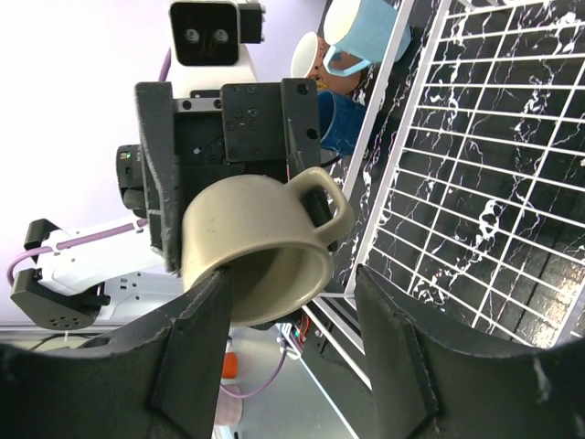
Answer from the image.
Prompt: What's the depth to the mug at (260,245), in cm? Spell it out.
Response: thirteen centimetres

